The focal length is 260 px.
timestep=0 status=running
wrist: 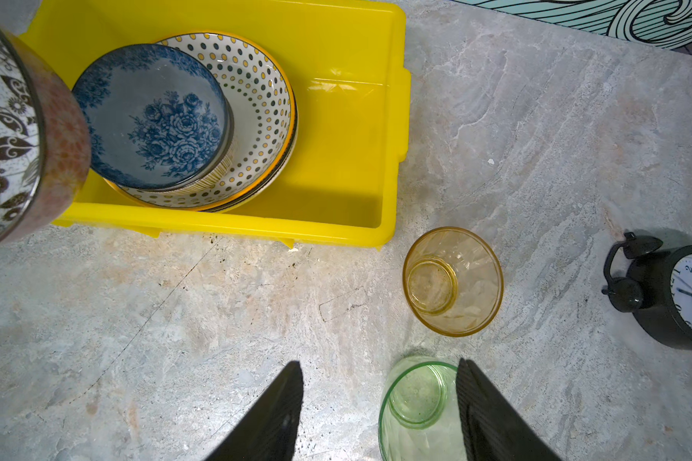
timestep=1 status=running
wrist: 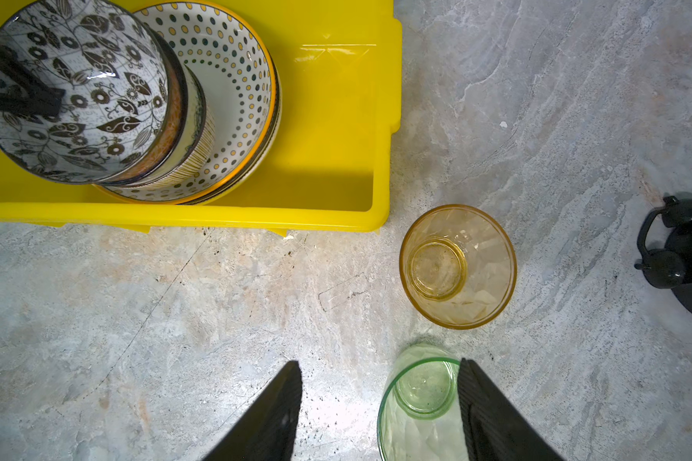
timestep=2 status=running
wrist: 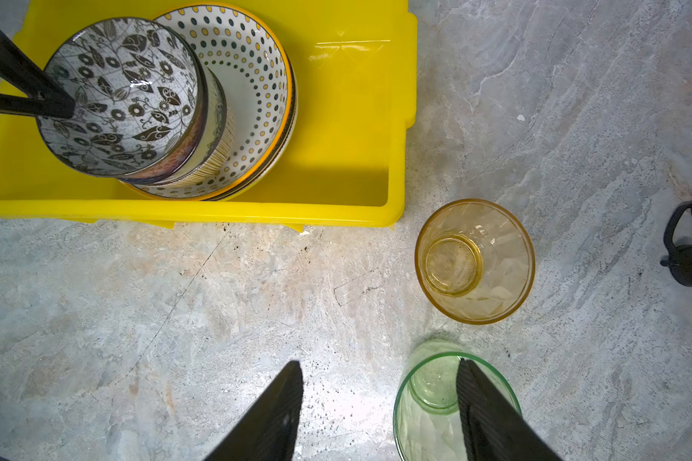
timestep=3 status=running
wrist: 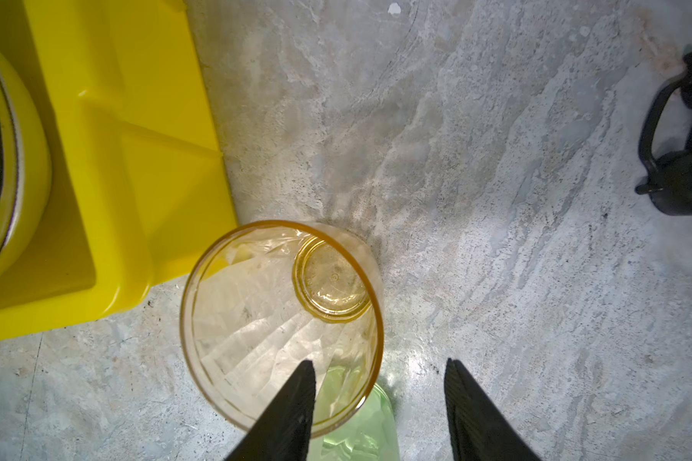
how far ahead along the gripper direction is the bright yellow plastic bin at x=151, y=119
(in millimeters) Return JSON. {"result_mm": 76}
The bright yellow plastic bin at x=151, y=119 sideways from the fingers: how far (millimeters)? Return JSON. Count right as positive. {"right_mm": -111}
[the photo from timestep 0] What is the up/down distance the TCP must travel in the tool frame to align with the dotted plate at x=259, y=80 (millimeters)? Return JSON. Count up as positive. {"up_mm": 95}
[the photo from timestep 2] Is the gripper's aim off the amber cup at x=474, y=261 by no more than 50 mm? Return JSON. {"result": false}
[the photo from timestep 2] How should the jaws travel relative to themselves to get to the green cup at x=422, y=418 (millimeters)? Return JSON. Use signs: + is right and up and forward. {"right_mm": 44, "up_mm": -181, "forward_mm": 84}
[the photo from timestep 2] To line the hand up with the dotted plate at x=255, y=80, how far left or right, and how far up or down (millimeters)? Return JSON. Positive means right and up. {"right_mm": -133, "up_mm": 94}
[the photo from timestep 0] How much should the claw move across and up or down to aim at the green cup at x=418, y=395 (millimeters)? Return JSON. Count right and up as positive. {"right_mm": 44, "up_mm": -181}
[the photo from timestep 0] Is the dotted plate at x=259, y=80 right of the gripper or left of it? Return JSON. {"result": "left"}
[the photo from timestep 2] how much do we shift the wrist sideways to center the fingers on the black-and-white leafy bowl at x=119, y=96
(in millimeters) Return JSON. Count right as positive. {"right_mm": -220}
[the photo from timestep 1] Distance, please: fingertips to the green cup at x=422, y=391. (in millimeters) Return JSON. {"result_mm": 194}
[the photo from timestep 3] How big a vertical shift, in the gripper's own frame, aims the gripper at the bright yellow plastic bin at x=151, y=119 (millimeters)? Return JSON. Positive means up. {"up_mm": 74}
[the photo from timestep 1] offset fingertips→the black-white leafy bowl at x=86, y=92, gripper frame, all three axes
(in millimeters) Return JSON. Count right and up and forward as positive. {"right_mm": -191, "up_mm": 84, "forward_mm": 131}
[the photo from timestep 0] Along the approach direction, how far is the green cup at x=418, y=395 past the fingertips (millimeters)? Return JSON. {"result_mm": 106}
